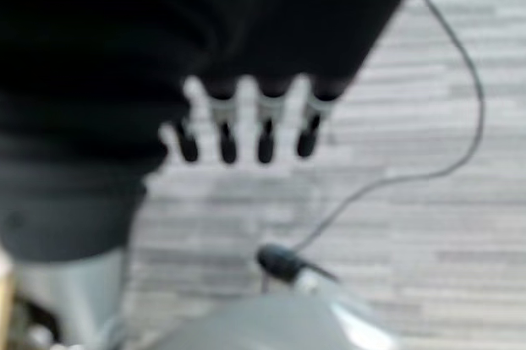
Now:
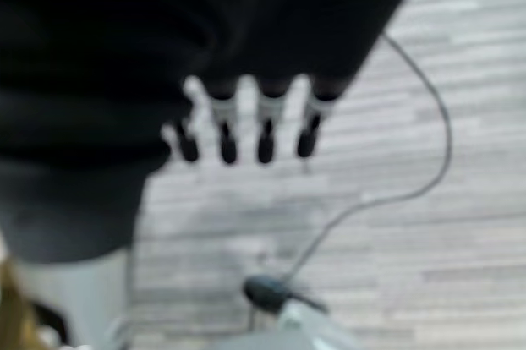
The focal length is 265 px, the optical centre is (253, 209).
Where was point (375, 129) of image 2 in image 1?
[405, 102]
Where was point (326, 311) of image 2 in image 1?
[338, 282]
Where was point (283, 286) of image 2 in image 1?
[296, 255]
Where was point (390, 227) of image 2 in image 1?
[410, 205]
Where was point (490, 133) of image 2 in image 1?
[524, 116]
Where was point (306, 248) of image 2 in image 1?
[322, 221]
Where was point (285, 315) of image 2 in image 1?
[304, 282]
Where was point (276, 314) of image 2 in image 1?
[289, 281]
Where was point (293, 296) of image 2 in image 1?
[306, 265]
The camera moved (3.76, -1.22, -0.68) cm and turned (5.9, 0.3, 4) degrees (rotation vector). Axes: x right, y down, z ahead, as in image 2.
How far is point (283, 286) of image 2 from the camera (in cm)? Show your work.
Same point in image 1: (296, 255)
Lens distortion: small
Corrected for the turn = (296, 255) rotated by (-5.9, -0.3, -4) degrees = (300, 280)
Disparity in x = 300 - 283 = 17 px
Pixels from centre = 300 - 253 = 47 px
Depth = (focal length * move right - pixels from centre * move ahead) / disparity = (265 * 3.76 - 47 * (-0.68)) / 17 = (996.4 - (-31.96)) / 17 = 1028.36 / 17 = 60.5 cm
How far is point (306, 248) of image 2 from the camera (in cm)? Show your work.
Same point in image 1: (322, 221)
Lens distortion: small
Corrected for the turn = (322, 221) rotated by (-5.9, -0.3, -4) degrees = (323, 244)
Disparity in x = 323 - 306 = 17 px
Pixels from centre = 323 - 253 = 70 px
Depth = (focal length * move right - pixels from centre * move ahead) / disparity = (265 * 3.76 - 70 * (-0.68)) / 17 = (996.4 - (-47.6)) / 17 = 1044 / 17 = 61.4 cm
